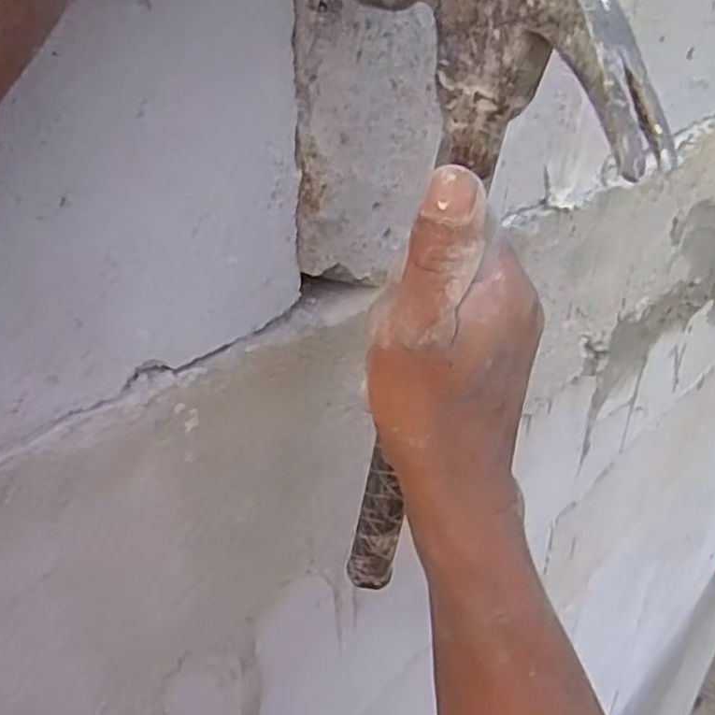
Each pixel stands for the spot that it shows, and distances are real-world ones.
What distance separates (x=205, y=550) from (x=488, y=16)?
269 millimetres

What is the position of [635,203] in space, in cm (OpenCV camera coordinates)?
(21.4, -11.9, 54.8)

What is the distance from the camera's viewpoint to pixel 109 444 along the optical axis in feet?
0.937

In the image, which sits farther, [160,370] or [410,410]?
[160,370]

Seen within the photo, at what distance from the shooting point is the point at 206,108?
10.15 inches

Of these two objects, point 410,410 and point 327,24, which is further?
point 327,24

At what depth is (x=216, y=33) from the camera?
248 mm

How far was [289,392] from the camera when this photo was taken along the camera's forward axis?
351mm

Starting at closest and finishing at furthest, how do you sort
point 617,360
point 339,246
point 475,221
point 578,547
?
point 475,221 → point 339,246 → point 617,360 → point 578,547

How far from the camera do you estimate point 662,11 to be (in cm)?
47.2

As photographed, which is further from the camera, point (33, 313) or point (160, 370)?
point (160, 370)

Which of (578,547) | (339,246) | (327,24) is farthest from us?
(578,547)

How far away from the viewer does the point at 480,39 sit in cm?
21.8

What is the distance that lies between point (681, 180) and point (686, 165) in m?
0.015

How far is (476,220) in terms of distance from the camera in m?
0.238

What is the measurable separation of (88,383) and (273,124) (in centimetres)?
12.3

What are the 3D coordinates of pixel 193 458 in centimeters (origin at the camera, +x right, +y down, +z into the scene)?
(-7.3, 4.5, 32.3)

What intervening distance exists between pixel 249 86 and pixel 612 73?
136 millimetres

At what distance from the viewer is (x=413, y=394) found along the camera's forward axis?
24.6cm

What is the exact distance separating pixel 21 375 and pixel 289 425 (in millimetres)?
142

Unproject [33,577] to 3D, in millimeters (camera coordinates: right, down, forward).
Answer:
(-127, 86, 287)

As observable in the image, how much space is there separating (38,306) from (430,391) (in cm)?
13.5

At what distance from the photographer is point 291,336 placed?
335 mm
